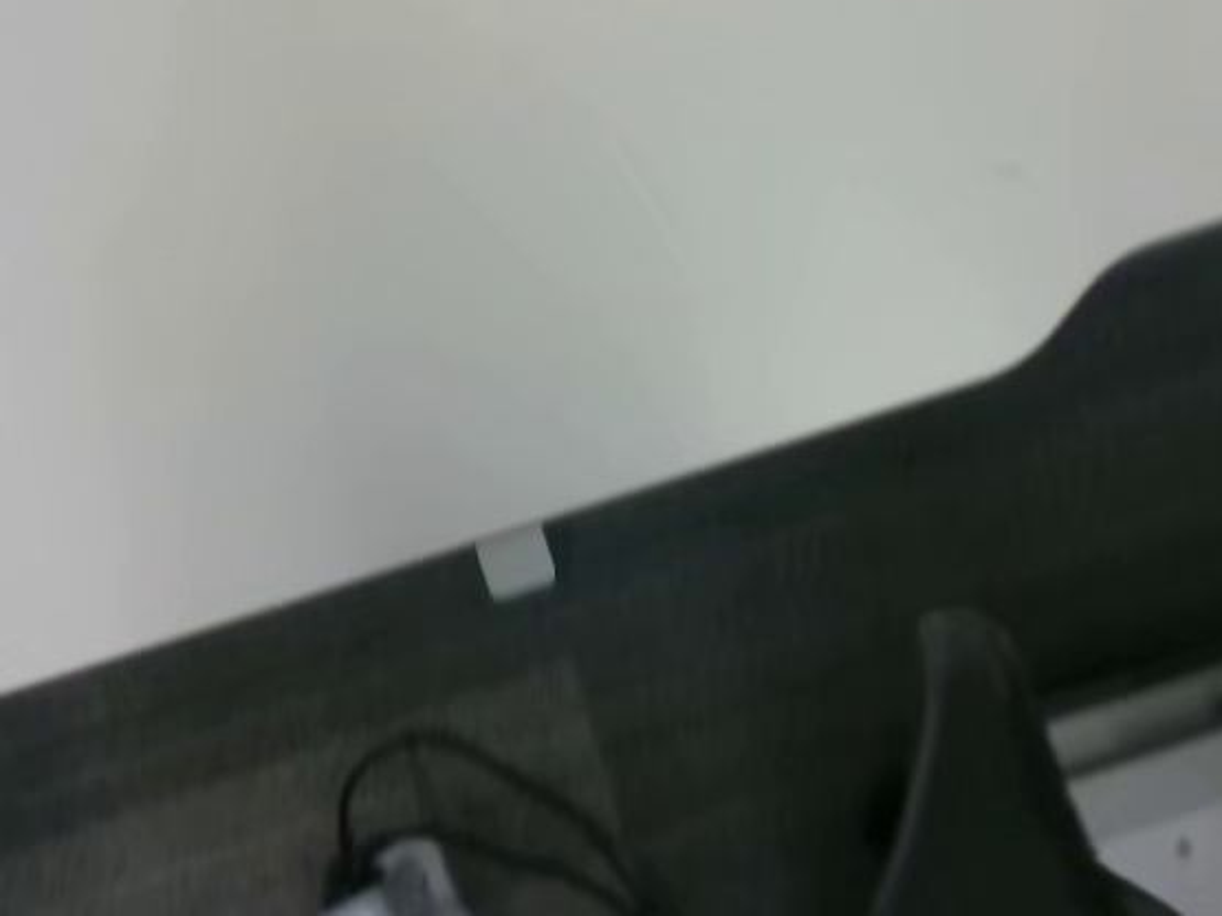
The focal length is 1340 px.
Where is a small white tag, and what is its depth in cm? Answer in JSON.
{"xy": [516, 560], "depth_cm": 136.2}
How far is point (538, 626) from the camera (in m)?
1.352
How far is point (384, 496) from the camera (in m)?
0.443
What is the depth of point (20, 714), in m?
1.337
